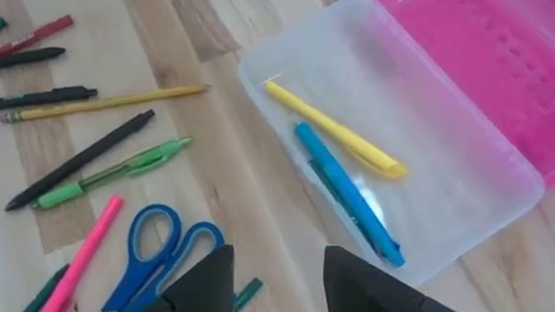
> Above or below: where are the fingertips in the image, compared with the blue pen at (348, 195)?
In the image, the fingertips are below the blue pen at (348, 195).
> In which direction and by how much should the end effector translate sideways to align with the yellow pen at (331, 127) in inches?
Best guess: 2.4 inches right.
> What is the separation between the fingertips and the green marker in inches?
approx 9.9 inches
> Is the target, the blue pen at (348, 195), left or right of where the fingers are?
Right, that's it.
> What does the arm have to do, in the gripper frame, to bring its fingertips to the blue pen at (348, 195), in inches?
Go 2.8 inches right, 2.1 inches down and 7.4 inches forward.
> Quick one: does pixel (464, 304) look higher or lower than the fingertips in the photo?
In the photo, pixel (464, 304) appears lower than the fingertips.
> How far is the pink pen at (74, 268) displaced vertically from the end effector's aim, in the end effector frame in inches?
About 4.1 inches down.
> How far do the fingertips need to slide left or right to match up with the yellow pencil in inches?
Just about 5.2 inches left.
